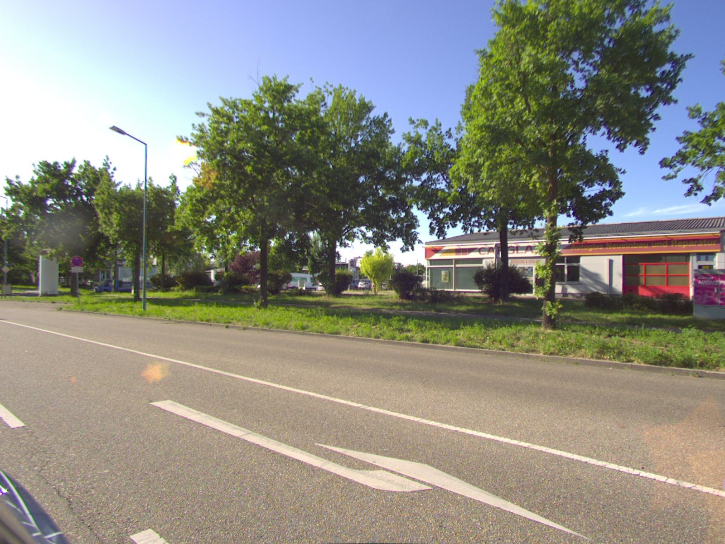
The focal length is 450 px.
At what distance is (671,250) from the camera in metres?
26.1

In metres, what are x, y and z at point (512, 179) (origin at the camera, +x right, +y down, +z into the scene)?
(4.63, -2.78, 13.85)

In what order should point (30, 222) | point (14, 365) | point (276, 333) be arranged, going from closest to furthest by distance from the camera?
1. point (14, 365)
2. point (276, 333)
3. point (30, 222)

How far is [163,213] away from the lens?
91.8 feet

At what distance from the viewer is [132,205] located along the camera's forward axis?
27668 millimetres

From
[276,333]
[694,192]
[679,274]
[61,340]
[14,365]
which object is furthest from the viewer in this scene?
[679,274]

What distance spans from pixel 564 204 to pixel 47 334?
15.3 m

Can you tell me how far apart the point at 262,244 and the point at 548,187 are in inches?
439

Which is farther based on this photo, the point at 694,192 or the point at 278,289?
the point at 278,289

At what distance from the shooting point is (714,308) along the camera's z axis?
14771mm

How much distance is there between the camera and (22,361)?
8.84 meters

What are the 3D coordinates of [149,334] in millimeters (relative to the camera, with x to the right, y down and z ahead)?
(-6652, 1896, 14336)

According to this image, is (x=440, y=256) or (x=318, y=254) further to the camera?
(x=440, y=256)

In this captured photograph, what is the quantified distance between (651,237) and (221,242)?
24.8 metres

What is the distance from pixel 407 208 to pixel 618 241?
14147 mm

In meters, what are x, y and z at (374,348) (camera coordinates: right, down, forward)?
(0.31, 1.88, 11.50)

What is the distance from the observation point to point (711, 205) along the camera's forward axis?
15.2m

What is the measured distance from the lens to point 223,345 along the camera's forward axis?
11.8m

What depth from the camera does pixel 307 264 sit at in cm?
1822

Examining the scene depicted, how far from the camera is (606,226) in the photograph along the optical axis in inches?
1336

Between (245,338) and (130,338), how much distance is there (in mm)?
3138

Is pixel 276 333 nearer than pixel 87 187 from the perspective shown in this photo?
Yes

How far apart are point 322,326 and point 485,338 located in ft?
18.0
